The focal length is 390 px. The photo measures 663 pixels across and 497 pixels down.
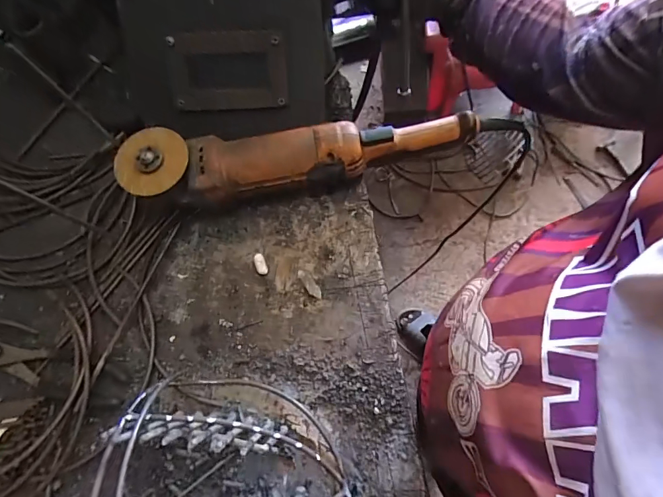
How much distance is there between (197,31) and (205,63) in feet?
0.102

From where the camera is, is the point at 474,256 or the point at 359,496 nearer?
the point at 359,496

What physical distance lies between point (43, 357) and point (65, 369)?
2.8 cm

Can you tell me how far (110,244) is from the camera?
46.9 centimetres

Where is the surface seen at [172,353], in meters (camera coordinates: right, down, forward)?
(-0.173, 0.115, 0.426)

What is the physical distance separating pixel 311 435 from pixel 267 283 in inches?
6.40

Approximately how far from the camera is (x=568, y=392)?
0.229 m

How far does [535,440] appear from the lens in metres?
0.235

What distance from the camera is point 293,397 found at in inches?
15.69

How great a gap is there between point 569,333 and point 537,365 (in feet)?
0.092

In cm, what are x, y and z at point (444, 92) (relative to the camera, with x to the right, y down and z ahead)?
(44.9, -61.8, 154.7)

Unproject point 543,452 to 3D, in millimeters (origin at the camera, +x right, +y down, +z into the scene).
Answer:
(125, 121, 231)

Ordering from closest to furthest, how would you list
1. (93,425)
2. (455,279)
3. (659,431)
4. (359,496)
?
(659,431) → (359,496) → (93,425) → (455,279)

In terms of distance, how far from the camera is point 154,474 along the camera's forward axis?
38.7 cm

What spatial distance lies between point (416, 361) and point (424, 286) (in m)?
0.244

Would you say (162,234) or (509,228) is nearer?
(162,234)

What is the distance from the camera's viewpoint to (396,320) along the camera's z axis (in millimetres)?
1240

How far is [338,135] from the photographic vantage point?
40.4cm

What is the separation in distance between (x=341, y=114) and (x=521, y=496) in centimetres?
40.0

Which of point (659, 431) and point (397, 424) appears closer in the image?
point (659, 431)

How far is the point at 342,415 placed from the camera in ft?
1.271

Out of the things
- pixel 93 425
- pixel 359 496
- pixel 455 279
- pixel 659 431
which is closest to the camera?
pixel 659 431

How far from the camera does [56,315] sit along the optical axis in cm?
44.3
